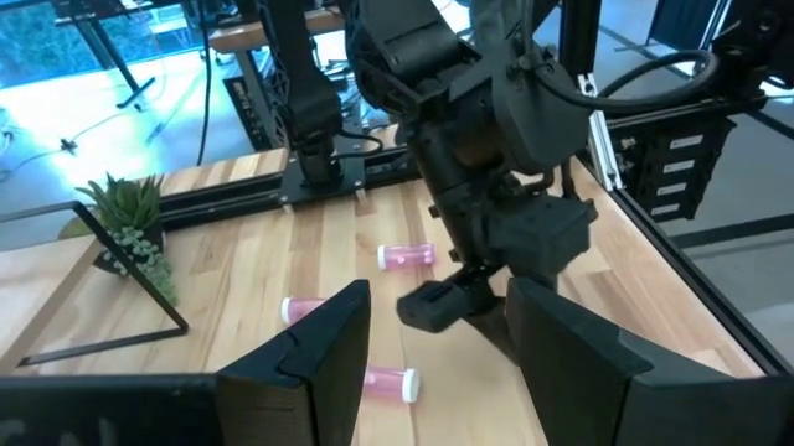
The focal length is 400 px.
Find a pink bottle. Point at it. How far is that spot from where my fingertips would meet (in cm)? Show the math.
Where the fingertips would meet: at (438, 297), depth ≈ 11.0 cm
Pink bottle: at (395, 255), depth ≈ 45.5 cm
Ahead = object depth - fingertip depth = 45.5 - 11.0 = 34.5 cm
Right of the fingertips ≈ -1.7 cm
Down from the fingertips ≈ 1.4 cm
Straight-line distance = √(ahead² + right² + down²) = √(34.5² + (-1.7)² + 1.4²) = 34.6 cm
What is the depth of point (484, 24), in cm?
25.3
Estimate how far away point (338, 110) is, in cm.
52.1
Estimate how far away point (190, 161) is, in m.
2.588
